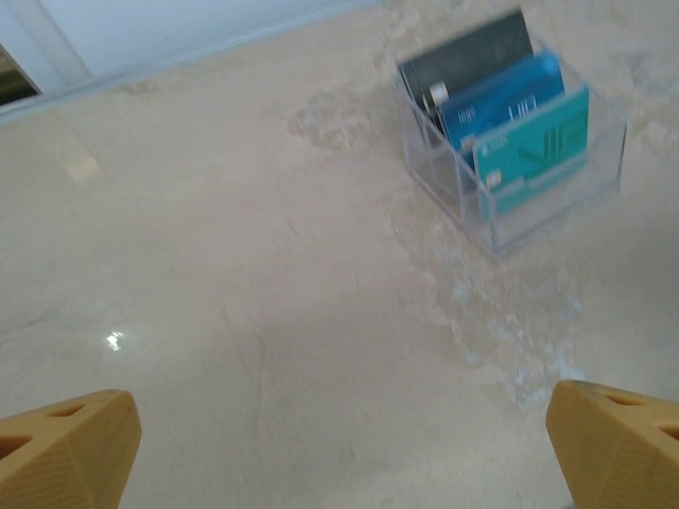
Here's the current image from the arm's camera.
Prompt: How far does the spot at pixel 439,442 lie from the point of view of this shot, in mm? No need to be exact. Tell me briefly.
Response: I'd say 208 mm.

Prompt: What depth would a depth sensor at the camera report for the spot at pixel 85,365, in mm? No need to be exact. Tell me briefly.
Response: I'd say 257 mm.

Prompt: Say whether the spot at pixel 614,84 is located less than 430 mm from the camera that shot this.
Response: yes

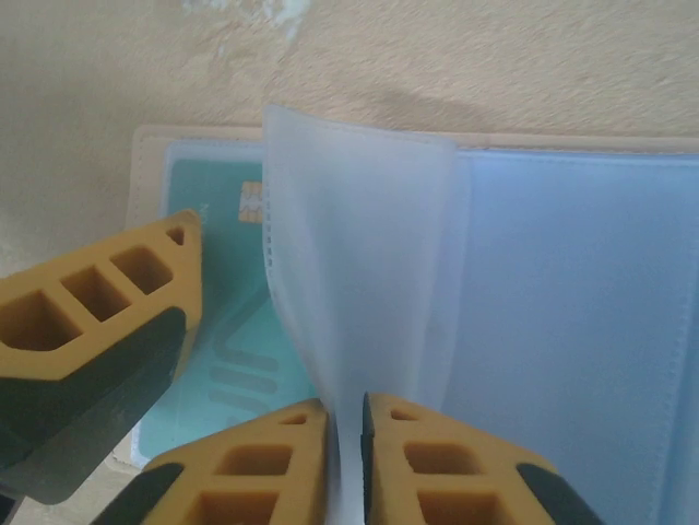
Prompt: How far does the spot at pixel 576,163 lie from the point of view of this shot, in mm? No need to be exact. Tell me briefly.
Response: I'd say 95 mm.

Prompt: What depth would a depth sensor at the camera report for the spot at pixel 209,183, in mm? No need to be exact. Tell me briefly.
Response: I'd say 122 mm.

Prompt: Say whether the spot at pixel 630,253 is located less than 200 mm from the camera that shot this.
Response: yes

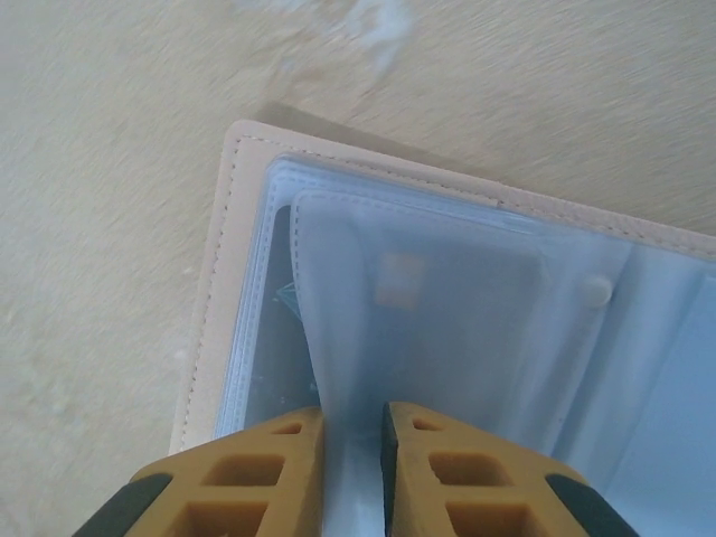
Prompt: How far does the spot at pixel 410,86 lie from the point of view of this shot, in mm? No need to be exact. Tell me briefly.
Response: I'd say 92 mm.

Prompt: What depth would a depth sensor at the camera report for the spot at pixel 153,243, in mm? No need to be exact. Tell me briefly.
Response: I'd say 110 mm.

Prompt: Say whether the spot at pixel 481,461 is located less than 31 mm from the camera that shot this.
Response: no

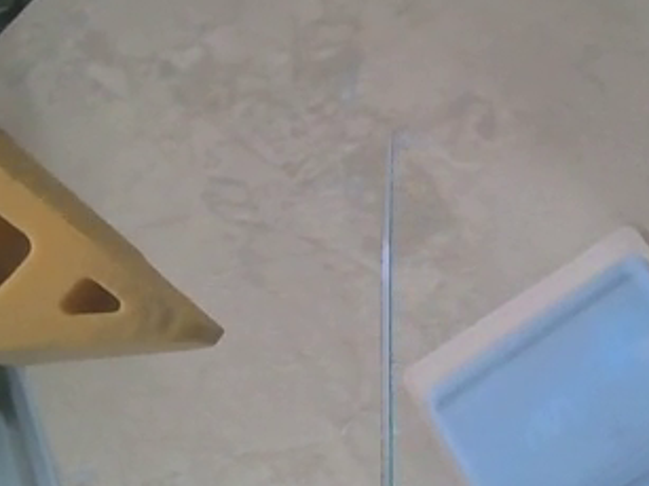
Prompt: How far does the spot at pixel 612,79 lie from the point of view of this shot, in mm? No need to be exact. Tell me briefly.
Response: I'd say 344 mm.

Prompt: What depth would a depth sensor at the camera report for the spot at pixel 165,362, in mm? No need to be exact. Tell me briefly.
Response: I'd say 389 mm.

Prompt: Say whether the spot at pixel 546,341 is located less than 640 mm from the camera that shot this.
Response: yes

